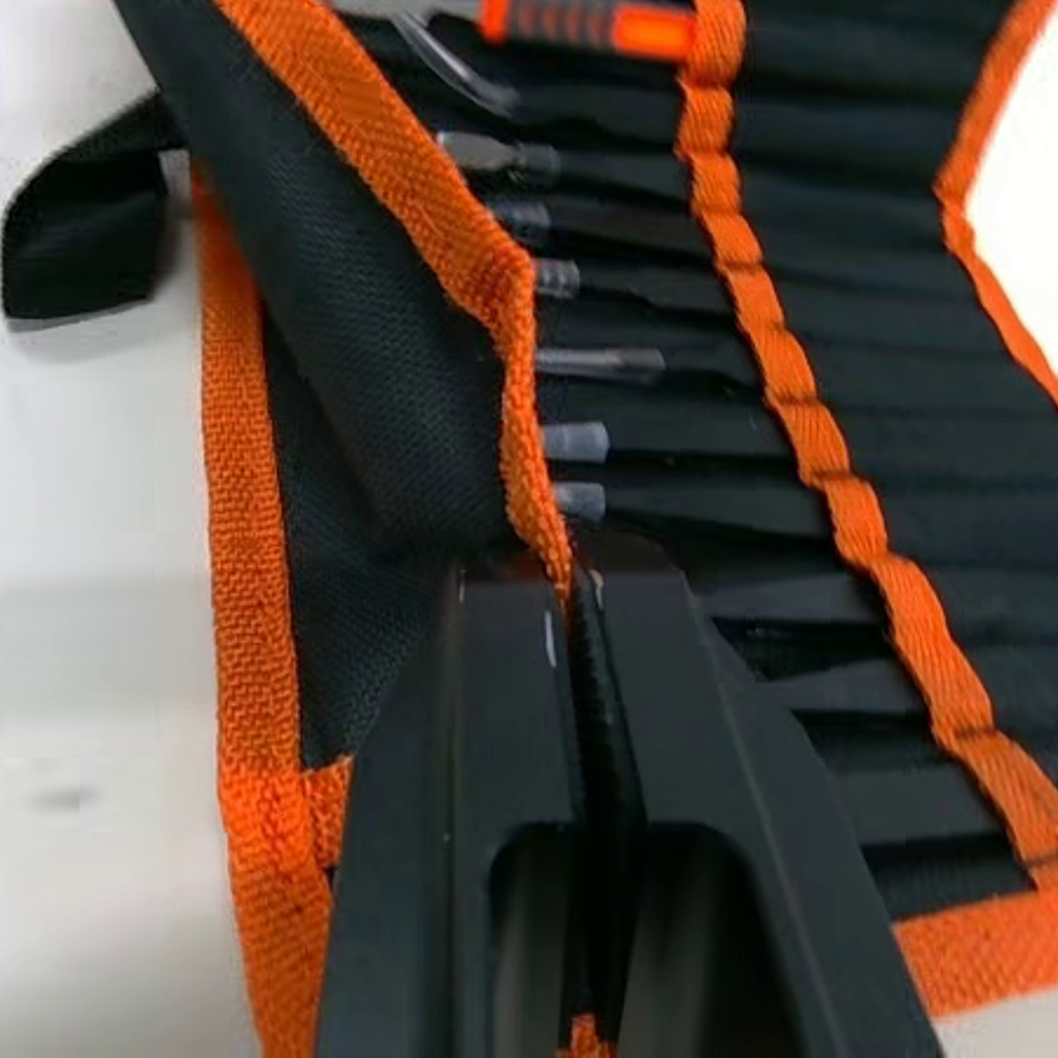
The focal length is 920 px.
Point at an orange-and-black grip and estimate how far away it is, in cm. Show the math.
Pixel: (519, 12)
Endpoints: (482, 9), (689, 30)
Size in the image = sqrt((689 - 482)**2 + (30 - 9)**2) = 208 px
True size ~ 4.1 cm
Depth = focal length * true size / size in the image = 920 * 4.1 / 208 = 18.1 cm
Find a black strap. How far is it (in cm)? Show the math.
Pixel: (83, 231)
Endpoints: (17, 195), (165, 221)
Size in the image = sqrt((165 - 17)**2 + (221 - 195)**2) = 150 px
True size ~ 2.2 cm
Depth = focal length * true size / size in the image = 920 * 2.2 / 150 = 13.5 cm
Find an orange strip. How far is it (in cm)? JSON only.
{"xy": [1047, 836], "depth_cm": 12.0}
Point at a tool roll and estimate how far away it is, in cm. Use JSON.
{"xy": [582, 231], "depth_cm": 16.6}
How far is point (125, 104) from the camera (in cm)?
15.8
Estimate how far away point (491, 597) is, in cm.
7.4
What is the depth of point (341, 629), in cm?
11.4
